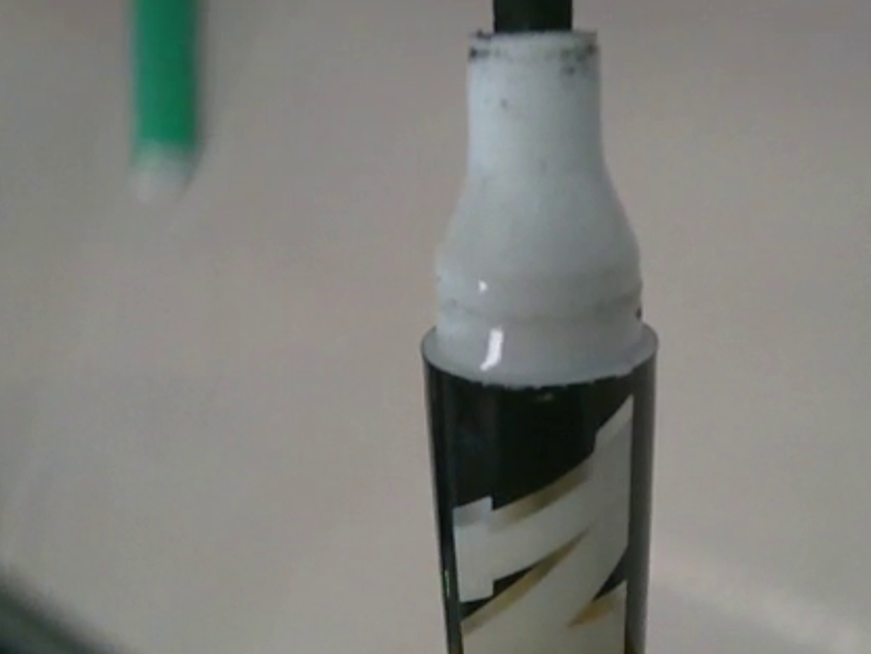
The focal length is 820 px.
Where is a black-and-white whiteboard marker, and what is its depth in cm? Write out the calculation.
Pixel: (542, 345)
Endpoints: (431, 409), (652, 409)
Size in pixels = 652 - 431 = 221 px
Actual size ≈ 1.5 cm
Distance from the camera = focal length × actual size / size in pixels = 820 × 1.5 / 221 = 5.6 cm
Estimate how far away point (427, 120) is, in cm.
19.5
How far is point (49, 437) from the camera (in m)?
0.29
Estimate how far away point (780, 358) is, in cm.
16.4
